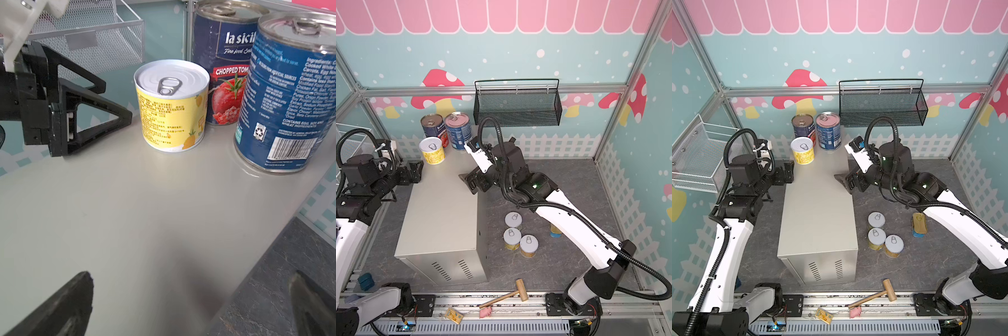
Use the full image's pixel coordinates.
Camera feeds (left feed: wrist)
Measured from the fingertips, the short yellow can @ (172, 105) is 137 millimeters away.
